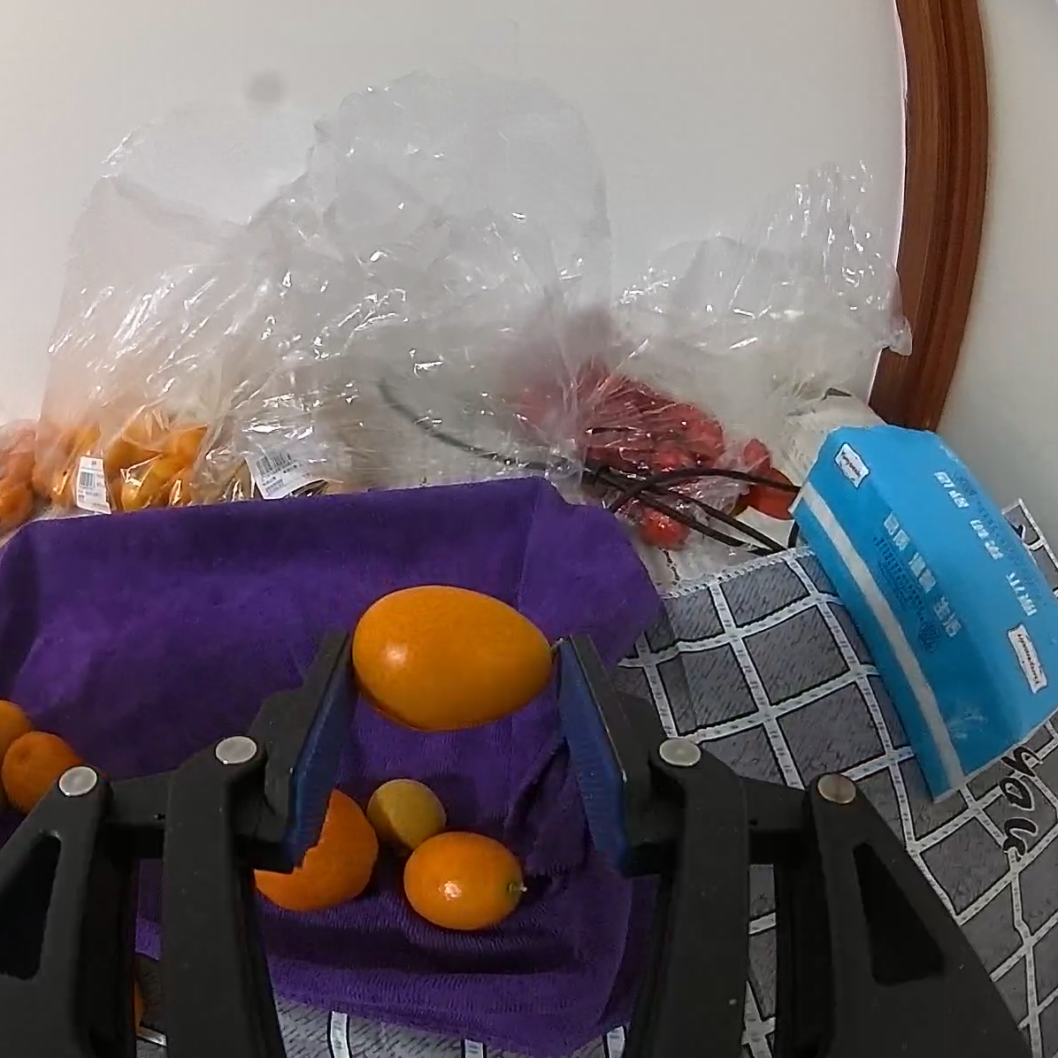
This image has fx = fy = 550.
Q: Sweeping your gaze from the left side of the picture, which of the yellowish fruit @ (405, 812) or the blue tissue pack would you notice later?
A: the blue tissue pack
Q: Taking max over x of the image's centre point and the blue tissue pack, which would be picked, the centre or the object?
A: the object
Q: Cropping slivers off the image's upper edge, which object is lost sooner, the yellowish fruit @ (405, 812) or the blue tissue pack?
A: the blue tissue pack
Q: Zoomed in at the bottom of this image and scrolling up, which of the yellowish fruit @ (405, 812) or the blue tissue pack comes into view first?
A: the yellowish fruit
